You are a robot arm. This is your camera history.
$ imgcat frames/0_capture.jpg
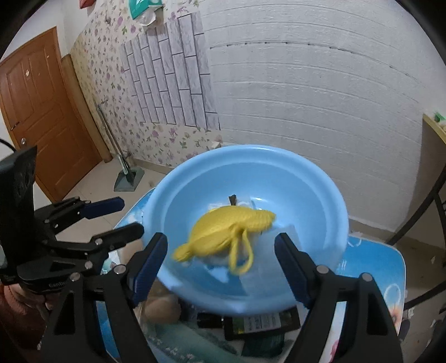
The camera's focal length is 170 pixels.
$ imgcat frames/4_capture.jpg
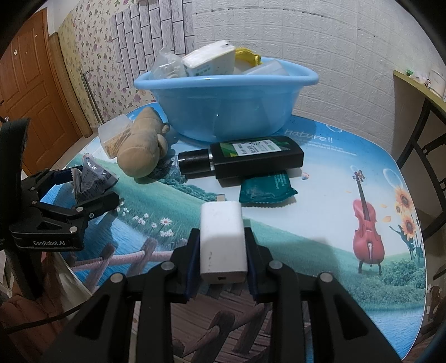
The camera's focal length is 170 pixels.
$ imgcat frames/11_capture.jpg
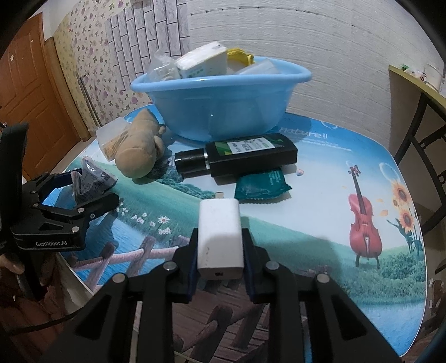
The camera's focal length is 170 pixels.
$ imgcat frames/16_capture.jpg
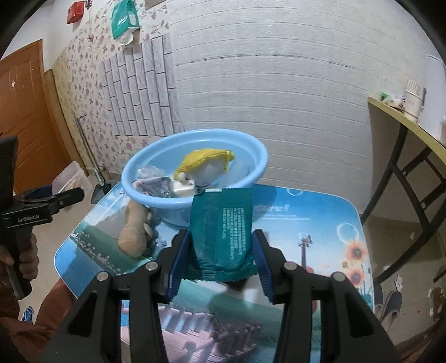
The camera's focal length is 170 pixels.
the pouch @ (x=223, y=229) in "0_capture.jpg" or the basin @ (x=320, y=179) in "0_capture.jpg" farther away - the basin
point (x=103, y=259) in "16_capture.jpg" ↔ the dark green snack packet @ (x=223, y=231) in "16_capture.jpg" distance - 25.5 centimeters
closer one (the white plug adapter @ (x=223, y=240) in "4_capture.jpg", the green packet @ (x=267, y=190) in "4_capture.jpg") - the white plug adapter
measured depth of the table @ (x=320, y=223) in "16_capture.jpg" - 26.2 centimeters
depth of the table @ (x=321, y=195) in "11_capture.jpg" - 15.4 centimeters
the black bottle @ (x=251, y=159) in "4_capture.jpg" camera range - 14.5 centimeters
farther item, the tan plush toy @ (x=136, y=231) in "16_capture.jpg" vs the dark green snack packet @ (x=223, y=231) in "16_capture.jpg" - the tan plush toy
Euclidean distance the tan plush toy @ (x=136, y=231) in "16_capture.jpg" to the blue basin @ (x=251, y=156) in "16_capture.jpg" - 23.7 centimeters
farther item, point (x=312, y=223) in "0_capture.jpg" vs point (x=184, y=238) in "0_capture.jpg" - point (x=184, y=238) in "0_capture.jpg"
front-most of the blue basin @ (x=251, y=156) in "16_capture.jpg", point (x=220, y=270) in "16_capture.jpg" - point (x=220, y=270) in "16_capture.jpg"
